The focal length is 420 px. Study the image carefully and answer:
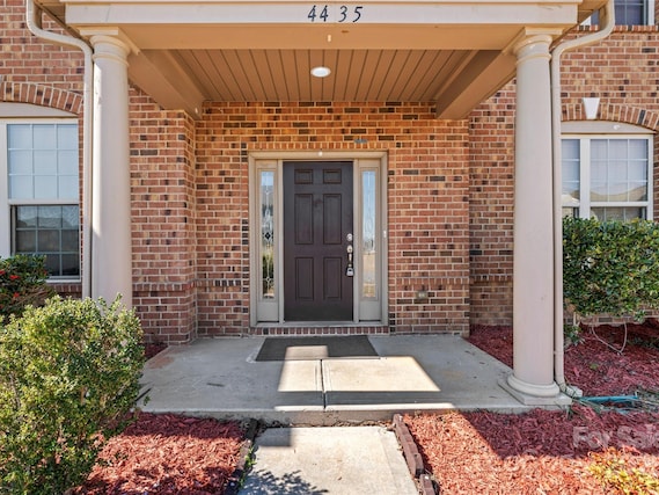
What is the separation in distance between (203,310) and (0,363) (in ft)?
10.6

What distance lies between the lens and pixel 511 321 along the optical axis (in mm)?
5516

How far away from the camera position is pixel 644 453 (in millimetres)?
2554

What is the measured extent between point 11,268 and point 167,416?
212 cm

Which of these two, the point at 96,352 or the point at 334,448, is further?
the point at 334,448

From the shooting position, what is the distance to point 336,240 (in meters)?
5.33

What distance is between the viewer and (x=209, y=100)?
503 centimetres

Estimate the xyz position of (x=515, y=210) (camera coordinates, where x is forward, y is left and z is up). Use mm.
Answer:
(3227, -1418, 282)

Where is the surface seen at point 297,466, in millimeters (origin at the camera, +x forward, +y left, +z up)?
(2485, 192, -1294)

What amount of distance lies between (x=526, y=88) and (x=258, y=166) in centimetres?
321

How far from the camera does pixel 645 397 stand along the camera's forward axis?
11.1 ft

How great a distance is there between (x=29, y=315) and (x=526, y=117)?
3386 mm

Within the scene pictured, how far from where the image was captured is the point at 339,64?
4026 millimetres

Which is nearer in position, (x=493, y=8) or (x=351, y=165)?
(x=493, y=8)

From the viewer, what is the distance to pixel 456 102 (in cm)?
449

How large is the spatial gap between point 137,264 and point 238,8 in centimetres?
307

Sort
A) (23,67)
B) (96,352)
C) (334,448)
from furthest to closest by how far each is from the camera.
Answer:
1. (23,67)
2. (334,448)
3. (96,352)

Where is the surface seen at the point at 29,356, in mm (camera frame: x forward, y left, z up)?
(1952, 1410, -512)

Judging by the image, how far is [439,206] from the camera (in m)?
5.17

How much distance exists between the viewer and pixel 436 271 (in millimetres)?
5173

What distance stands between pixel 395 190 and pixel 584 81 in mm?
2800

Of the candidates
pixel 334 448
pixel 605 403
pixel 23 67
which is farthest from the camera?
pixel 23 67

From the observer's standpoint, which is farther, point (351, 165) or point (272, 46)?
point (351, 165)
